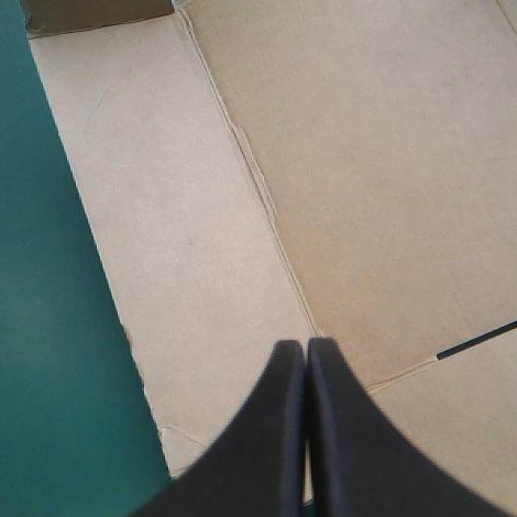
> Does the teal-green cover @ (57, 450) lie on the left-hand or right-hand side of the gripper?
left
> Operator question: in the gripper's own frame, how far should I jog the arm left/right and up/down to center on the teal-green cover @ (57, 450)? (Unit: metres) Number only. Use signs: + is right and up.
-0.139, -0.153
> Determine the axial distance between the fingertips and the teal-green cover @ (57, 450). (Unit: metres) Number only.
0.150
